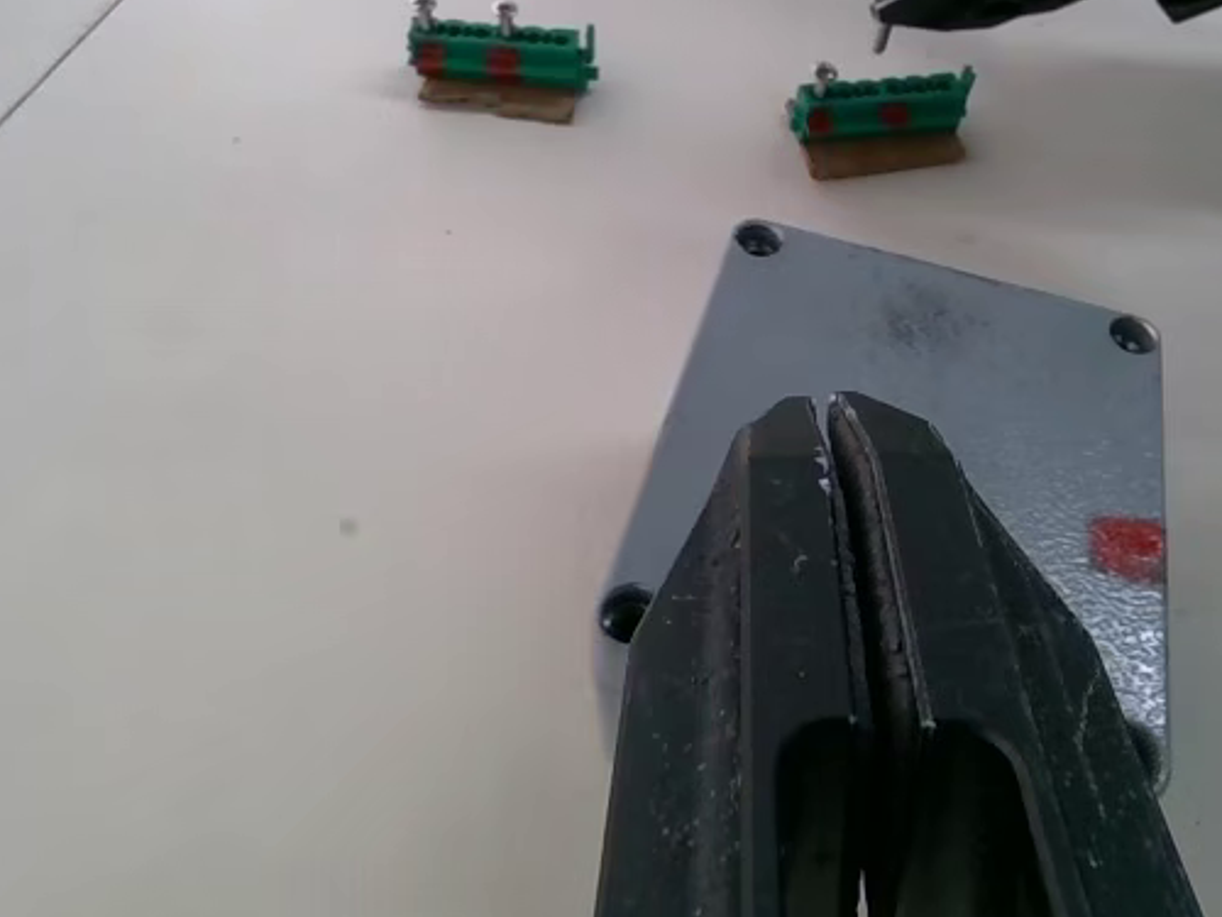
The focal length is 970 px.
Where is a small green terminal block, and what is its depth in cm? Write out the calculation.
Location: (917, 106)
Edge pixels: (788, 105), (968, 93)
Size in the image = sqrt((968 - 788)^2 + (105 - 93)^2) = 180 px
Physical size: about 4.5 cm
Depth = focal length * physical size / size in the image = 970 * 4.5 / 180 = 24.2 cm
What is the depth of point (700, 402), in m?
0.136
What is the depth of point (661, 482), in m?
0.128
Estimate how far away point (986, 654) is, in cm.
6.0
